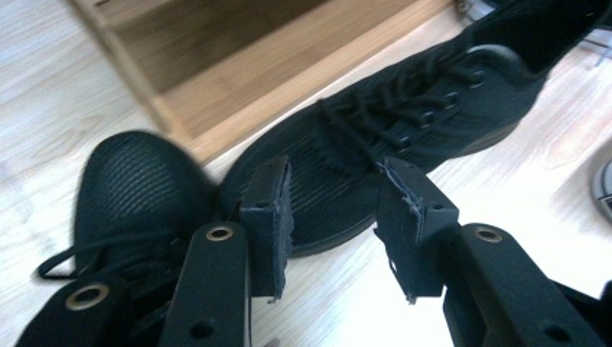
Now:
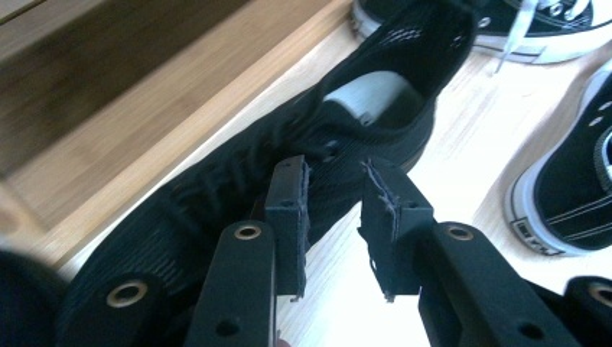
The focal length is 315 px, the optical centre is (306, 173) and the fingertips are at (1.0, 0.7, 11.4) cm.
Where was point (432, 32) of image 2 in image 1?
[563, 3]
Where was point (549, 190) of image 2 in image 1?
out of view
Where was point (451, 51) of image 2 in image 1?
[580, 21]
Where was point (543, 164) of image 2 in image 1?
out of view
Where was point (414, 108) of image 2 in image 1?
[541, 64]
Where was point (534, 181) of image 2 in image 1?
out of view
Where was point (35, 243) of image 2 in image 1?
[185, 145]
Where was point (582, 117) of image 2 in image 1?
out of view
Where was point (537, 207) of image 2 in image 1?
out of view
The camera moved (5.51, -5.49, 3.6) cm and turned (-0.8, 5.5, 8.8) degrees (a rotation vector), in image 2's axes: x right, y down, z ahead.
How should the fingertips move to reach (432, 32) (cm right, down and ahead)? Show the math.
In image 1: (563, 3)
Lens distortion: small
Without the rotation = (563, 3) rotated by (0.8, -5.5, -8.8) degrees = (491, -24)
Parallax in x = 491 - 432 = 59 px
Pixels from centre = 491 - 306 = 185 px
Depth = (focal length × move right - pixels from centre × move ahead) / parallax = (315 × 5.51 - 185 × 3.6) / 59 = (1735.65 - 666) / 59 = 1069.65 / 59 = 18.1 cm
Right of the camera = (x - centre x) × depth / focal length = (432 - 306) × 18.1 / 315 = 7.2 cm
Down from the camera = (y - centre y) × depth / focal length = (32 - 173) × 18.1 / 315 = -8.1 cm
From the fingertips = (right, down, depth) - fingertips = (7.2, -8.1, 18.1) - (1.0, 0.7, 11.4) = (6.2, -8.8, 6.7) cm
Between the fingers? no
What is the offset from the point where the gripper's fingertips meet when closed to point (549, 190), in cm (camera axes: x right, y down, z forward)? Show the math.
In image 1: out of view, so can't triangulate
Depth by eye ≈ 21.0 cm
Right of the camera ≈ 16.4 cm
Down from the camera ≈ 1.1 cm
From the fingertips = (right, down, depth) - fingertips = (16.4, 1.1, 21.0) - (1.0, 0.7, 11.4) = (15.4, 0.4, 9.6) cm
Between the fingers? no
